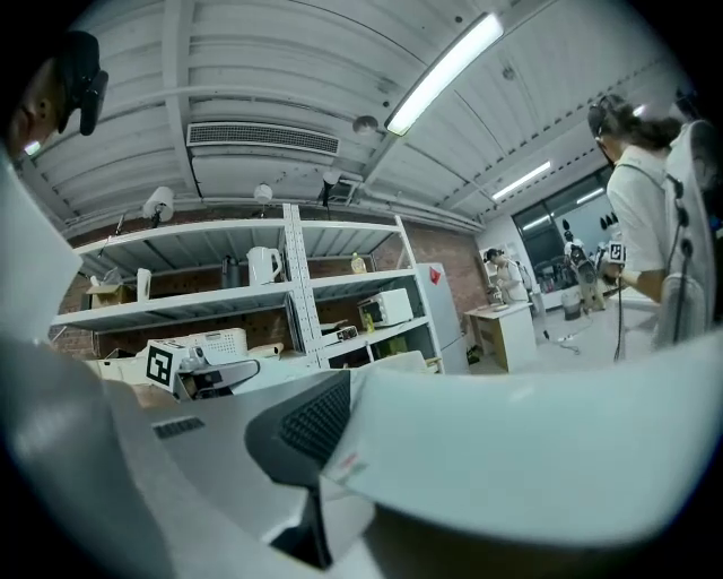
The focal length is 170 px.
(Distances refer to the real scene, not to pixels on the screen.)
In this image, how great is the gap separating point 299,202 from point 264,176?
46.2 cm

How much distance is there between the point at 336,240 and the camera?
1448 millimetres

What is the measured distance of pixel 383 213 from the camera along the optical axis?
7.536 ft

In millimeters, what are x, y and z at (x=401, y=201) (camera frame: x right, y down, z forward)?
(552, -1131, 2100)

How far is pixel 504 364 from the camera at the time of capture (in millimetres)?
1628

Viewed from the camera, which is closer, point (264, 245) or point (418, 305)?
point (264, 245)

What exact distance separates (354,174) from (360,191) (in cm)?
21.4

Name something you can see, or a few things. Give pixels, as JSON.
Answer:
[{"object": "tablecloth", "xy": [532, 442]}]

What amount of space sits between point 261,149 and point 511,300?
344.5 cm

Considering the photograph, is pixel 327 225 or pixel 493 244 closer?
pixel 327 225

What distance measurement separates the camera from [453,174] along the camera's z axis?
2.24 m

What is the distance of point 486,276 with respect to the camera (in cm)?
365.7

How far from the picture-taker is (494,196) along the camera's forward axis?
7.623 ft

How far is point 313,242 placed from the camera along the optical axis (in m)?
1.39

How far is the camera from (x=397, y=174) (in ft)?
6.96

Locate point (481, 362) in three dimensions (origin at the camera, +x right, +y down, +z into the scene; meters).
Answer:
(1.807, 1.132, 2.087)

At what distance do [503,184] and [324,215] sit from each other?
3.50 meters
